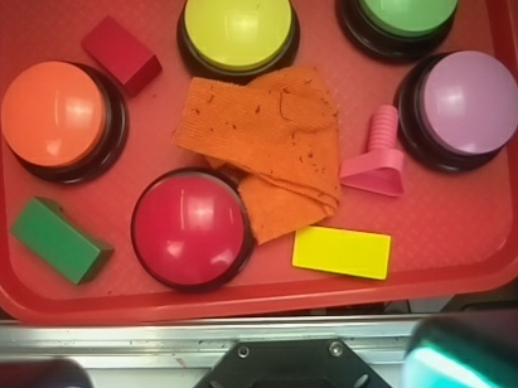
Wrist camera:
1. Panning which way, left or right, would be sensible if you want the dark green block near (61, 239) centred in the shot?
left
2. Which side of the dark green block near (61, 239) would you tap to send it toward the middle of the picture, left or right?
left
